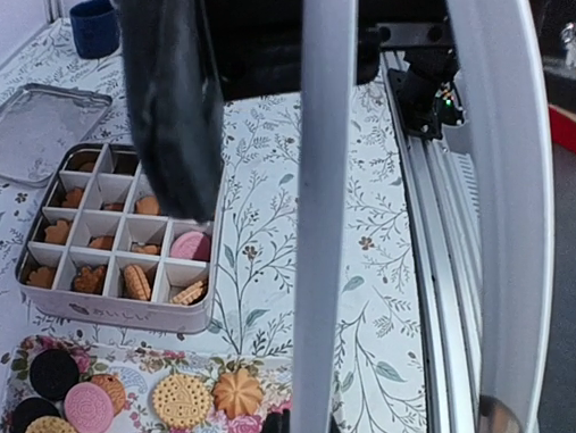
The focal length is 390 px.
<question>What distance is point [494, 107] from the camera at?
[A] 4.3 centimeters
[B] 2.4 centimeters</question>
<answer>A</answer>
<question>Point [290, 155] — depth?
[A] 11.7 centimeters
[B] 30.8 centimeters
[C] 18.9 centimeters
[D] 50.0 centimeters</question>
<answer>D</answer>
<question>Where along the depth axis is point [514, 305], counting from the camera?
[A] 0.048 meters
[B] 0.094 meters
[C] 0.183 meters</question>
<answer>A</answer>
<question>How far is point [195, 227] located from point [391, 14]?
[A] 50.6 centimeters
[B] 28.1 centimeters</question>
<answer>B</answer>
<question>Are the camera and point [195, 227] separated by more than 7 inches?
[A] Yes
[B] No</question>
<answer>A</answer>
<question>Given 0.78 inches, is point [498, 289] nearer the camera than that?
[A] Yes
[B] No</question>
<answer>B</answer>
